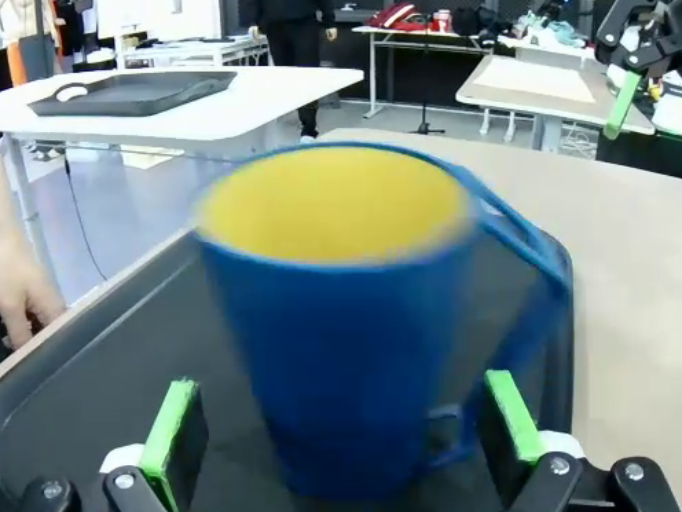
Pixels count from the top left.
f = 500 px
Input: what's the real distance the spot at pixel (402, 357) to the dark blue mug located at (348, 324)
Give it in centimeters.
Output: Approximately 2.2 centimeters.
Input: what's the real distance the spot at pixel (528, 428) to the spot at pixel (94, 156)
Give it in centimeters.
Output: Approximately 382.2 centimeters.
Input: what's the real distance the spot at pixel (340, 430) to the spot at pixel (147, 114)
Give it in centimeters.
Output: Approximately 76.7 centimeters.
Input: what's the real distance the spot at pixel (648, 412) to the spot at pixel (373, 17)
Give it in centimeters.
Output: Approximately 449.2 centimeters.
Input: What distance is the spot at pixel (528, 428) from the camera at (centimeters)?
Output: 10.8 centimeters, roughly.
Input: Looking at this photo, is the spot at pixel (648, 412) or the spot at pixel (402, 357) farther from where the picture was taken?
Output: Probably the spot at pixel (648, 412).
